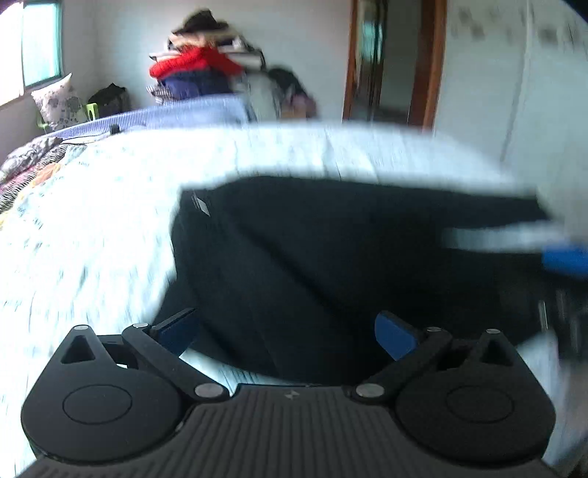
Of the point at x=111, y=61 and the white printed bedsheet @ x=92, y=239, the more remote from the camera is the point at x=111, y=61.
The photo places the point at x=375, y=33 at a depth of 2771 mm.
Of the two, the point at x=447, y=355 and the point at x=155, y=46, the farther is the point at x=155, y=46.
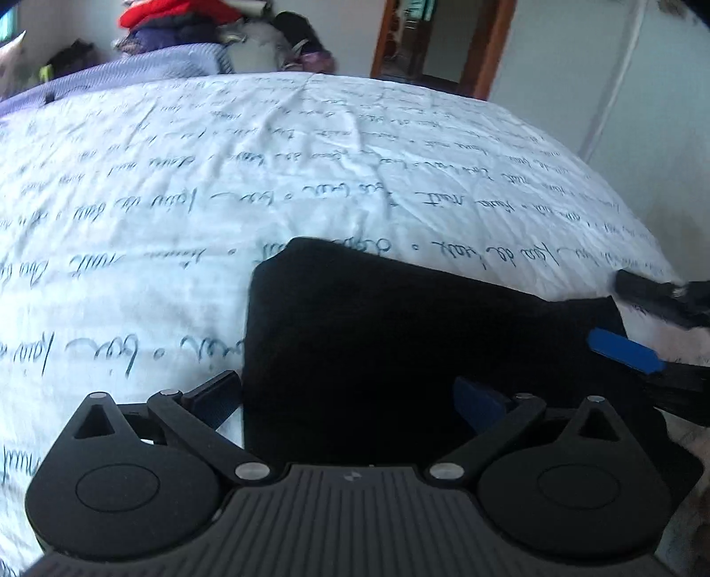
Of the black pants @ x=399, y=346 and the purple blanket @ x=133, y=70, the more remote from the camera is the purple blanket.
The photo places the point at x=526, y=196 at a depth of 286 mm.
Of the two, the point at x=431, y=30 and the point at x=226, y=460, the farther is the point at x=431, y=30.
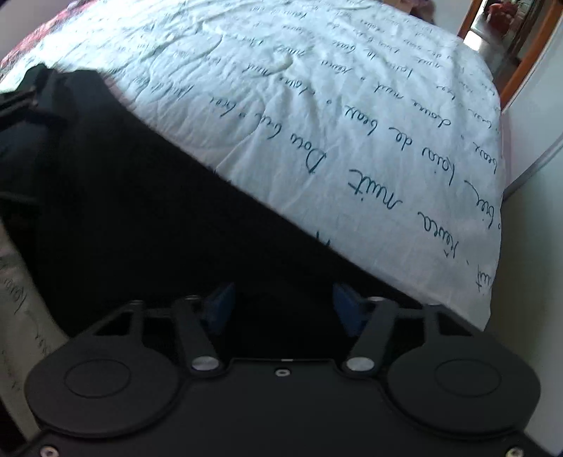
Of the point at x=188, y=424 and the point at x=362, y=349, the more remote from the camera is the point at x=362, y=349.
The photo places the point at x=204, y=347 at a depth of 66 mm.
Of the two, the point at x=381, y=311 and the point at x=422, y=428, the farther is the point at x=381, y=311.
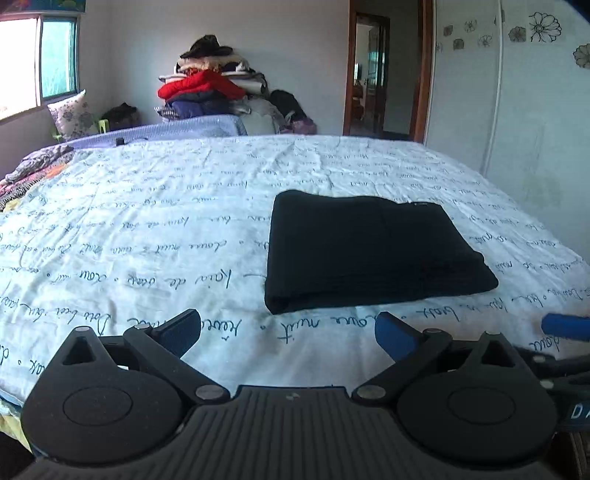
Of the white bed sheet @ x=148, y=236 and the doorway @ x=384, y=74, the more remote from the camera is the doorway.
The photo places the point at x=112, y=101 at a depth of 2327 mm.
Of the two, the point at x=333, y=159 and the point at x=495, y=361, the farther is the point at x=333, y=159.
